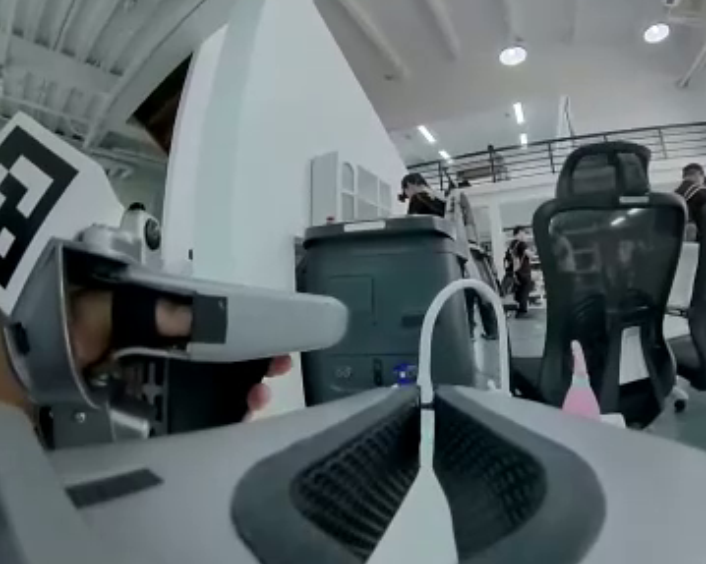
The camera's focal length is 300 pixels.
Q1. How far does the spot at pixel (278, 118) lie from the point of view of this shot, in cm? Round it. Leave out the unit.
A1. 86

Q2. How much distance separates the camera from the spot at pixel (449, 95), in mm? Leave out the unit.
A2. 4721

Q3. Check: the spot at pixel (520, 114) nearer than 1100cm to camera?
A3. Yes.

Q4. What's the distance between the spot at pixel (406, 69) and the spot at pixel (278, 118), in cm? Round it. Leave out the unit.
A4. 544

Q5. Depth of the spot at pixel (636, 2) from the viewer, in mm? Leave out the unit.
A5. 1976

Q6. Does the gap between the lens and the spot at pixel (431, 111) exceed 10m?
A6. No.

